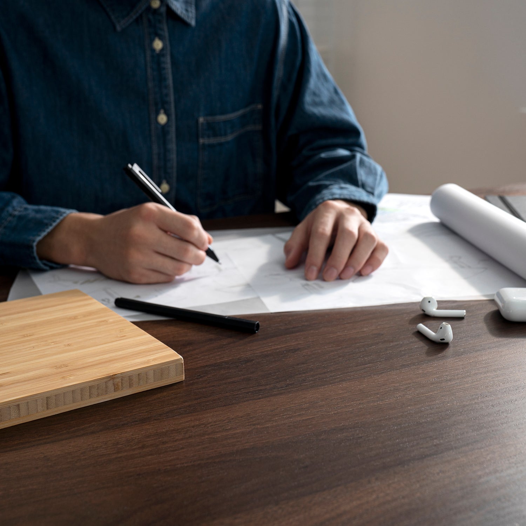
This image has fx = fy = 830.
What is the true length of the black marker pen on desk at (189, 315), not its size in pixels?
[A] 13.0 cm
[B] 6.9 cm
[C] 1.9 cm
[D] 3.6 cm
[A] 13.0 cm

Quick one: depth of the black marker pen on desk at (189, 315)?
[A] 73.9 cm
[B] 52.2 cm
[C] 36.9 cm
[A] 73.9 cm

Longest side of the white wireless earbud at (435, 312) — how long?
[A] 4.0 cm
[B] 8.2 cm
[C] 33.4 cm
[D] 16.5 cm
[A] 4.0 cm

